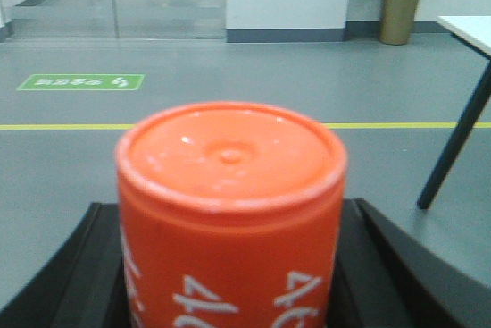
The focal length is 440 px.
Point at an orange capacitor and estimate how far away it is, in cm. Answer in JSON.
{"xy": [230, 205], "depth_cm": 7.1}
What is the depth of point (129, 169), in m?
0.079
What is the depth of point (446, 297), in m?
0.071
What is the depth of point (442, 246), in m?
1.495
